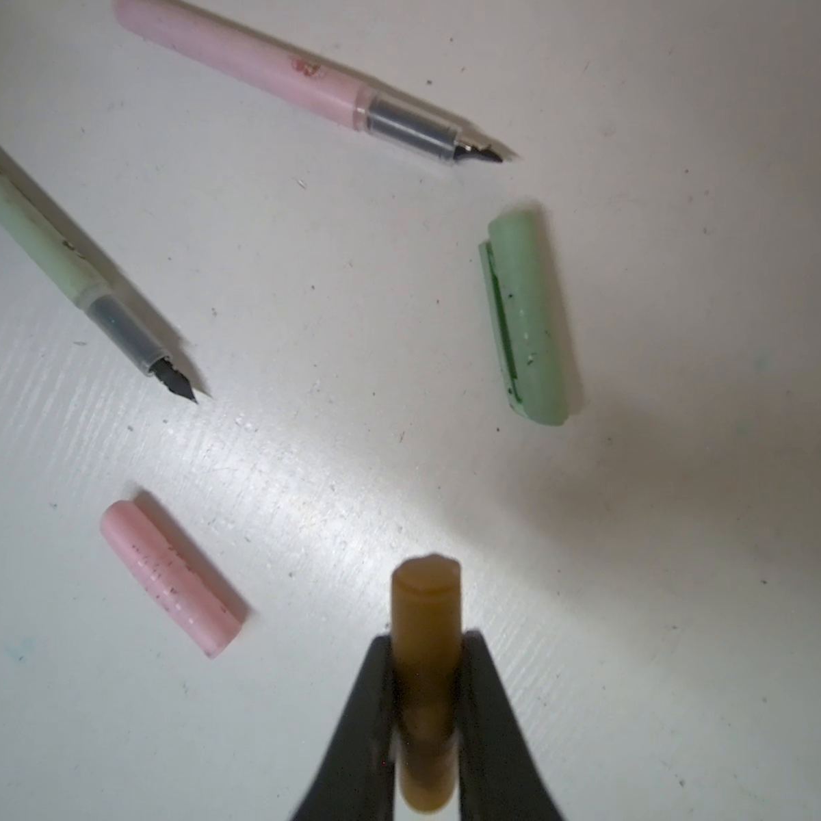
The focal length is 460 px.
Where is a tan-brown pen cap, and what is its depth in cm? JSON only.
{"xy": [426, 604], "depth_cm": 7.7}
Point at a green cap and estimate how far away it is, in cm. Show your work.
Pixel: (527, 320)
Endpoints: (492, 324), (555, 313)
Apparent size = √((555 − 492)² + (324 − 313)²) = 64 px
Physical size ≈ 1.8 cm
Distance = focal length × physical size ÷ apparent size = 460 × 1.8 ÷ 64 = 12.9 cm
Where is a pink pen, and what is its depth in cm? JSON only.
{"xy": [293, 77], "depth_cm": 13.0}
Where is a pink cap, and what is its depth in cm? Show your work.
Pixel: (171, 575)
Endpoints: (107, 509), (228, 644)
Apparent size = √((228 − 107)² + (644 − 509)²) = 181 px
Physical size ≈ 5.7 cm
Distance = focal length × physical size ÷ apparent size = 460 × 5.7 ÷ 181 = 14.5 cm
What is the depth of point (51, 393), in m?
0.16
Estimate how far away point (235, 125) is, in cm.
14.2
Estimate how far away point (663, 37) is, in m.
0.13
